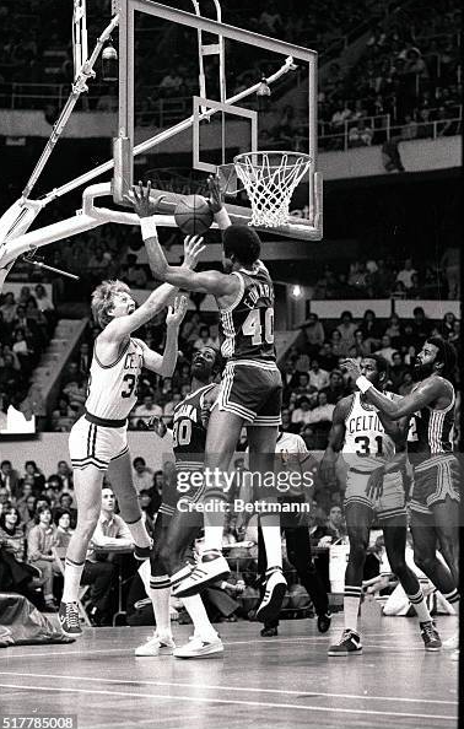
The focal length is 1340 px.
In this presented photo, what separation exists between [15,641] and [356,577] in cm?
306

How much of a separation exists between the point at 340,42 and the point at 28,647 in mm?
17328

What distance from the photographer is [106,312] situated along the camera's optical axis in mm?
10257

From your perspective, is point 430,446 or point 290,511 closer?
point 430,446

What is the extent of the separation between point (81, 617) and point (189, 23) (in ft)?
20.0

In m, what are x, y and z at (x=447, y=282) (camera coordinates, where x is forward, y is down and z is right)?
(24.77, -1.50, 3.97)

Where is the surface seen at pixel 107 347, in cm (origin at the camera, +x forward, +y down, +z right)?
(1004, -12, -93)

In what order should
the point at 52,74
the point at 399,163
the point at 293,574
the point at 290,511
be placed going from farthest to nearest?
the point at 52,74 → the point at 399,163 → the point at 293,574 → the point at 290,511

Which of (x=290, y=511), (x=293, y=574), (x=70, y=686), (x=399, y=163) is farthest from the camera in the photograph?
(x=399, y=163)

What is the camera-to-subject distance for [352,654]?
10032 millimetres

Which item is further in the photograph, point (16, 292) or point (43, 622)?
point (16, 292)

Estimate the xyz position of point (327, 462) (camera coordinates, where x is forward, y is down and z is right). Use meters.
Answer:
(10.67, 0.77, 0.76)

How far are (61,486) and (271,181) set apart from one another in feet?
26.9

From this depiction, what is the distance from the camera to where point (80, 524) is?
9.99 meters

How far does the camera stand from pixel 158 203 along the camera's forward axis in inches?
364

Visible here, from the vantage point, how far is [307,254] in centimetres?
2578

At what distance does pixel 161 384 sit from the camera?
21.5 meters

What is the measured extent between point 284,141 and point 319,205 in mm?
11805

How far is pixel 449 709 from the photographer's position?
270 inches

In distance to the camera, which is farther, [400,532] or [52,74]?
[52,74]

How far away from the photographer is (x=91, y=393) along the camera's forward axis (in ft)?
33.7

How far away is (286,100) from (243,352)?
16422mm

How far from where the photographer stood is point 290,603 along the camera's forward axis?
1434 centimetres
